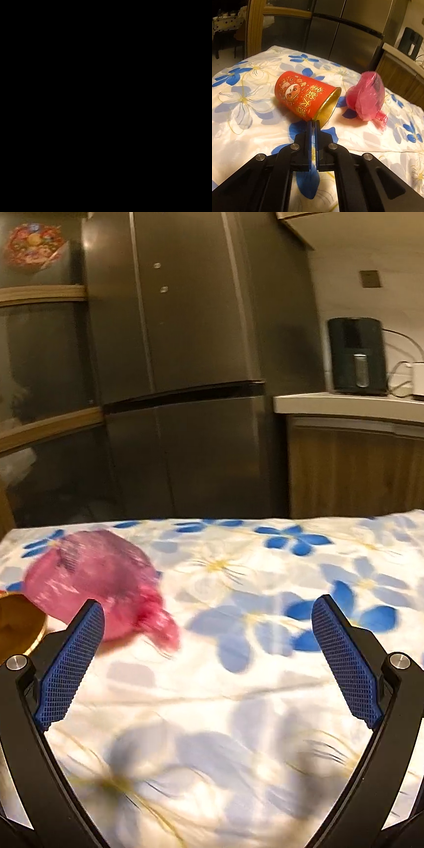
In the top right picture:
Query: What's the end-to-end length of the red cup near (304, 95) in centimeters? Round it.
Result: 10
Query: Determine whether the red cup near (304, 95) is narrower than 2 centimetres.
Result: No
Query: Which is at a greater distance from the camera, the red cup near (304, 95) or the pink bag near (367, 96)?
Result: pink bag
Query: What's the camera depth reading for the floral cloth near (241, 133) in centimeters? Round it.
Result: 12
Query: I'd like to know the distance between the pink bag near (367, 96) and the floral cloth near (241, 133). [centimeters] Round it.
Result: 18
